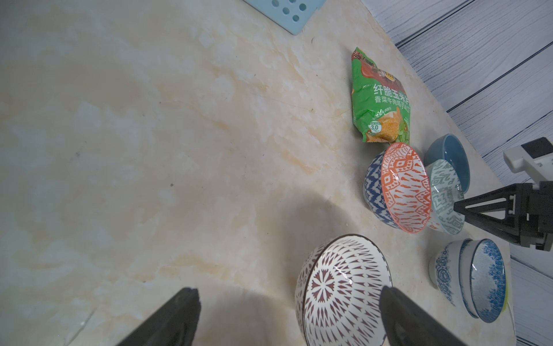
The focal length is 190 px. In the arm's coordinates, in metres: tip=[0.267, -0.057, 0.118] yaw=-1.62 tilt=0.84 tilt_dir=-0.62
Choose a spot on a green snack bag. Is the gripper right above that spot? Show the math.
Green snack bag: pixel (381, 106)
Spot straight below the gripper: (223, 257)
Error right in the picture: about 0.207 m
Error up in the picture: about 0.188 m
Picture right, in the arm's axes = (cos(yaw), sin(yaw)) = (cos(-1.62), sin(-1.62)) = (-0.049, -0.999)
Picture up, in the arm's axes = (-sin(yaw), cos(yaw)) = (0.999, -0.049)
Move = error right * picture right + error up * picture up = 0.207 * (-0.049, -0.999) + 0.188 * (0.999, -0.049) = (0.178, -0.216) m
New position = tip + move = (0.267, -0.057) + (0.178, -0.216) = (0.445, -0.273) m
Length of the move = sqrt(0.178^2 + (-0.216)^2) = 0.280 m
Lined up (within 0.02 m)? 0.280 >= 0.02, so no
